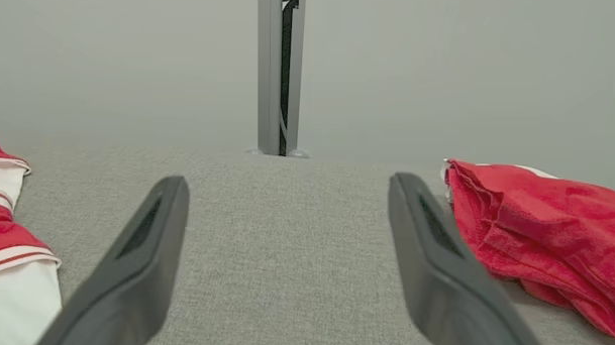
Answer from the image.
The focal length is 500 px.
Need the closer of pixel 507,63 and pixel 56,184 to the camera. The closer one is pixel 56,184.
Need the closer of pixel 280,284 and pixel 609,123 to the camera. The closer one is pixel 280,284.
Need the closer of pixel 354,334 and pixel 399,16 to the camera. The closer one is pixel 354,334.
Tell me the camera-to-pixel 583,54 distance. That's 72.8 centimetres.
